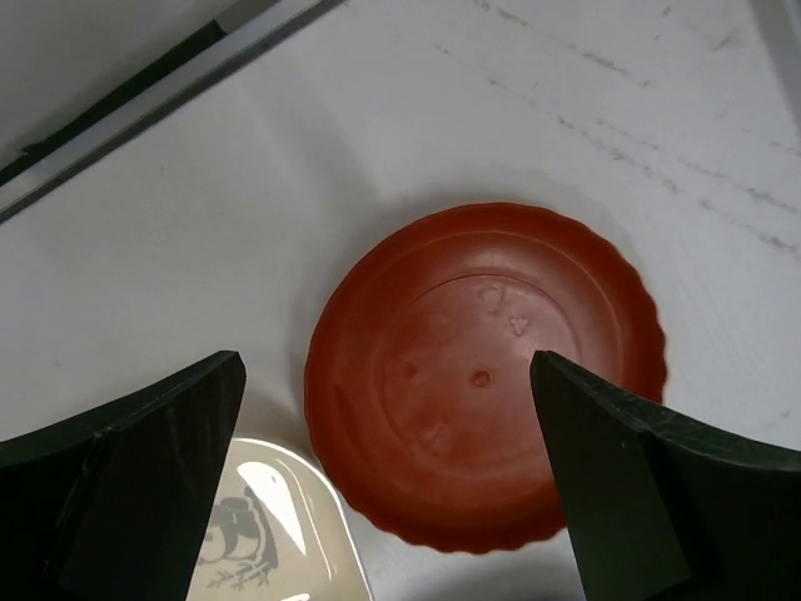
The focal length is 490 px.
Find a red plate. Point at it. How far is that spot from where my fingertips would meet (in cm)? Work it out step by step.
Where the fingertips would meet: pixel (384, 361), depth ≈ 14.9 cm
Red plate: pixel (427, 437), depth ≈ 25.0 cm
Forward = object depth - fingertip depth = 25.0 - 14.9 = 10.1 cm
Right of the fingertips ≈ 1.8 cm
Down from the fingertips ≈ 5.0 cm
Straight-line distance = sqrt(forward^2 + right^2 + down^2) = sqrt(10.1^2 + 1.8^2 + 5.0^2) = 11.4 cm
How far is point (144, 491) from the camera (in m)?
0.094
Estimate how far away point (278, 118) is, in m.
0.216
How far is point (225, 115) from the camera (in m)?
0.214
